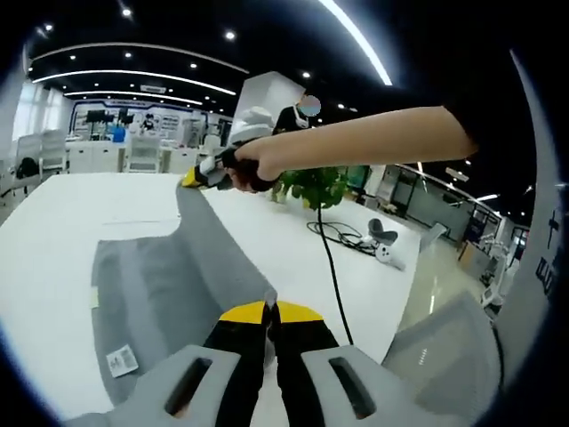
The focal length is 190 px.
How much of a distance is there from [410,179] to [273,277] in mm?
6638

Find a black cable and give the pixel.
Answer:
(332, 267)

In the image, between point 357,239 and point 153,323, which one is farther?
point 357,239

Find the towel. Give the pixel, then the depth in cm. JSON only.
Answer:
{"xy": [177, 267], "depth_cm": 31.2}

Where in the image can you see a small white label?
[122, 360]

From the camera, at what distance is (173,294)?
0.814ft

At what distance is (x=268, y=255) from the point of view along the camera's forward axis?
1.502 ft

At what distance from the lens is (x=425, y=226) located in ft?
15.85

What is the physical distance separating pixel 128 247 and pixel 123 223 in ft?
0.39

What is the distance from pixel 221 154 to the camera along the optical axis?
0.919ft

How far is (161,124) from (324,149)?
632.6 centimetres

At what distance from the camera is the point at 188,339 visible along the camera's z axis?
18.7 centimetres

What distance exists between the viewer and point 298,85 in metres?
3.20

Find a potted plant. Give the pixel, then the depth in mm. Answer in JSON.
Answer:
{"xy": [313, 185], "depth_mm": 750}

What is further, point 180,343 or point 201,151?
point 201,151

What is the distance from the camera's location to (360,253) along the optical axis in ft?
2.05

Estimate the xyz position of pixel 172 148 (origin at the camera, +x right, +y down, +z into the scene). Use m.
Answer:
(-1.566, -1.000, 2.318)

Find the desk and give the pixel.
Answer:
[53,231]

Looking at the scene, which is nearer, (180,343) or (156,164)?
(180,343)

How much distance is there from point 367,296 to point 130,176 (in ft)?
3.57

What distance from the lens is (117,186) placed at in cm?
56.6

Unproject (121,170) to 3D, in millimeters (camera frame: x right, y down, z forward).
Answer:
(-2180, -637, 1872)
